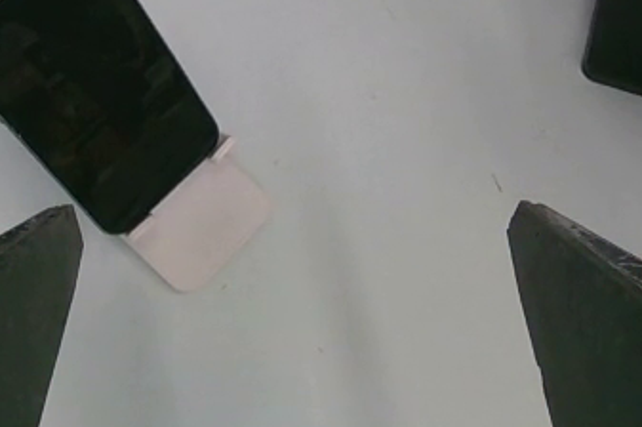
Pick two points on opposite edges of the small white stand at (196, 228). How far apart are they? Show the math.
Actual size ≈ 6.7 cm
Edge pixels: (156, 269), (249, 176)
Size in pixels = √((249 − 156)² + (269 − 176)²) = 132 px
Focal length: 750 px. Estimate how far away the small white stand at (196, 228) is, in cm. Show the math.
Distance from the camera = focal length × actual size / size in pixels = 750 × 6.7 / 132 = 38.1 cm
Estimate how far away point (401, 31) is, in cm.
43.5
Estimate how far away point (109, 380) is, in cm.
35.4
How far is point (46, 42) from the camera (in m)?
0.280
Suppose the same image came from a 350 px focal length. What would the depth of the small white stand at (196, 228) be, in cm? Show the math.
Distance from the camera = focal length × actual size / size in pixels = 350 × 6.7 / 132 = 17.8 cm
